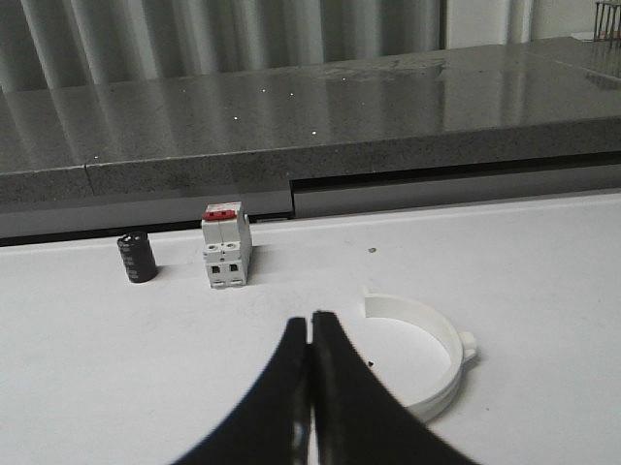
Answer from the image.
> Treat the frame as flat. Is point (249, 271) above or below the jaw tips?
above
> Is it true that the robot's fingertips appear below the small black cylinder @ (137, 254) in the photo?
yes
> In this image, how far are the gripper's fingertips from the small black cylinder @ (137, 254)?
around 40.2 cm
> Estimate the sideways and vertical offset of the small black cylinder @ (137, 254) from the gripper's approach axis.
left by 17.5 cm, down by 12.8 cm
